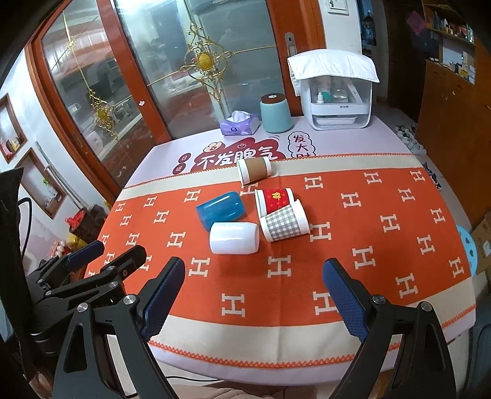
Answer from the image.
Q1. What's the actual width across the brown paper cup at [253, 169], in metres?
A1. For the brown paper cup at [253, 169], the width is 0.062 metres.

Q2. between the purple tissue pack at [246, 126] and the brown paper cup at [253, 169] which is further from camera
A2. Of the purple tissue pack at [246, 126] and the brown paper cup at [253, 169], the one with the larger depth is the purple tissue pack.

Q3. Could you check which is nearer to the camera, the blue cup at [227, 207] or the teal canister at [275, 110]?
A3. Depth-wise, of the blue cup at [227, 207] and the teal canister at [275, 110], the nearer is the blue cup.

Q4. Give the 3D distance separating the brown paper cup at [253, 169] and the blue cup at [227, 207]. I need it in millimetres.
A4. Going straight from the brown paper cup at [253, 169] to the blue cup at [227, 207] covers 132 millimetres.

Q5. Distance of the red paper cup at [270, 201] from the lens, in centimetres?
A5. Relative to the camera, the red paper cup at [270, 201] sits at a depth of 39.7 centimetres.

